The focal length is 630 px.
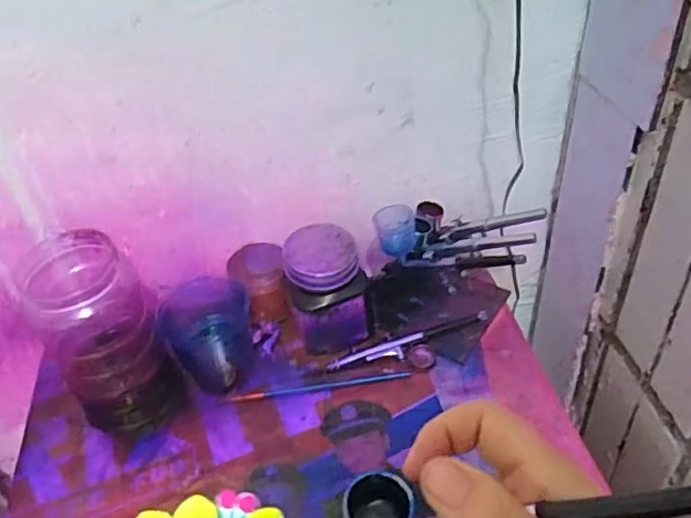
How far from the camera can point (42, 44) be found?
44.8 centimetres

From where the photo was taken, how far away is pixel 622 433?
599 mm

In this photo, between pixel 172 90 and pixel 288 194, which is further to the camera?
pixel 288 194

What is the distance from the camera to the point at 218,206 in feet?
1.872

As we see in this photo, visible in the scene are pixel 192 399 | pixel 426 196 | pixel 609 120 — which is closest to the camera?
pixel 609 120

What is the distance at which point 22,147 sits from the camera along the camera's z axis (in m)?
0.496

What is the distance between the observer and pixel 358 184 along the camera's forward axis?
1.926 ft

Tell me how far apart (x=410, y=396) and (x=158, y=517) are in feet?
0.773

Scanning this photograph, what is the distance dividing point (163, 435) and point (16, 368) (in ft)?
0.754

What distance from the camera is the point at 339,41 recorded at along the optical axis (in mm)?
505

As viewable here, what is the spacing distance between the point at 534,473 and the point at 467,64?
39.1 cm

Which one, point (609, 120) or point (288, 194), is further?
point (288, 194)

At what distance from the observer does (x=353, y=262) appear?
0.529m

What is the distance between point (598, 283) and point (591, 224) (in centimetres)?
6.0

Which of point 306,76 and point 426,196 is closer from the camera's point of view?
point 306,76

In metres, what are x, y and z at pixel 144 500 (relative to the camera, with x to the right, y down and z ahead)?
(-0.153, 0.184, 0.476)

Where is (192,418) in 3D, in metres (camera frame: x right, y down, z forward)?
(-0.130, 0.136, 0.533)

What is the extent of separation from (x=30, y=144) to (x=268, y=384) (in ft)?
0.910

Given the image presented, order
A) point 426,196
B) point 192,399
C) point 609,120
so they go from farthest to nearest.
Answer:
point 426,196
point 192,399
point 609,120

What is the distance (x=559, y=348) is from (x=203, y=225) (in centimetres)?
40.4

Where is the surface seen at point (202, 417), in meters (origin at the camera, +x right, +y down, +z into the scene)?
(-0.122, 0.135, 0.532)

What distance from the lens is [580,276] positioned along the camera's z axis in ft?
1.967

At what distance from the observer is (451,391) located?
0.523 metres
